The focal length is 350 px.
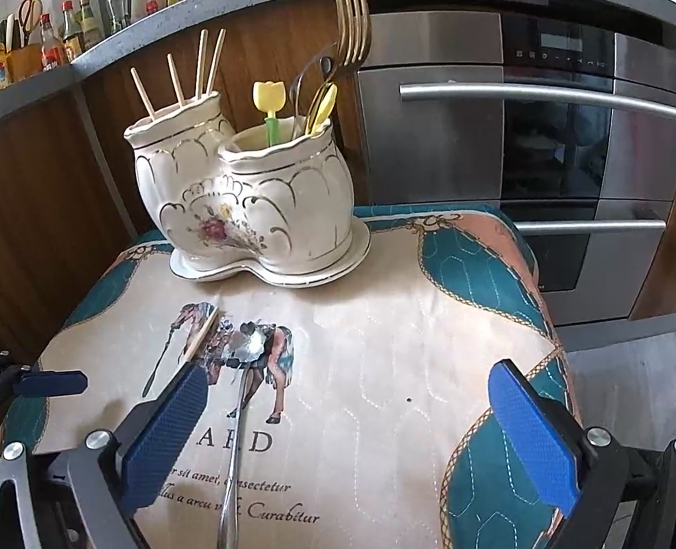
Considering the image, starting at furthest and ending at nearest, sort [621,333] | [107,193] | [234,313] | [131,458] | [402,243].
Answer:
[621,333] → [107,193] → [402,243] → [234,313] → [131,458]

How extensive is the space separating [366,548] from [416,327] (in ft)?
0.46

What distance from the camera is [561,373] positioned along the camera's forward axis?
0.564ft

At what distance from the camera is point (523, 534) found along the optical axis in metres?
0.10

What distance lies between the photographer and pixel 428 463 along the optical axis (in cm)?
14.8

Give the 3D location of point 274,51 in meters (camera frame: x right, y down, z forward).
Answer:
(-0.086, -0.297, 0.392)

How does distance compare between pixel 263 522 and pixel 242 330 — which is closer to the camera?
pixel 263 522

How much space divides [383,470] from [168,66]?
552 millimetres

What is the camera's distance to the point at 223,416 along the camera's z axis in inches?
7.52

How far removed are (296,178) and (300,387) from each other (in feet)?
0.41

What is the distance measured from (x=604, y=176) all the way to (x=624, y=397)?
52.3 centimetres

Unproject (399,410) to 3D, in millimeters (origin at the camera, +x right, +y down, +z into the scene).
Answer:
(33, 74, 176)

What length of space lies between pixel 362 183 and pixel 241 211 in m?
0.32

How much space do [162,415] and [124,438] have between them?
0.01 metres

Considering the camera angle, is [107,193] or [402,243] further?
[107,193]

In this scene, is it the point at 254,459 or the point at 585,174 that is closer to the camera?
the point at 254,459

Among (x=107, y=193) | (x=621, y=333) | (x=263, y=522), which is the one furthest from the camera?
(x=621, y=333)

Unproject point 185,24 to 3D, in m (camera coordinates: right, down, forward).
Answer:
(-0.207, -0.333, 0.344)

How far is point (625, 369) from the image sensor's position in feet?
2.02

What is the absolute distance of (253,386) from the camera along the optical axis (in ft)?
0.68

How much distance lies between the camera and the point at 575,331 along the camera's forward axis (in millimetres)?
653

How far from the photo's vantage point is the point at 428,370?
19.3 cm

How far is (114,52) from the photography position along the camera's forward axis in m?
0.36
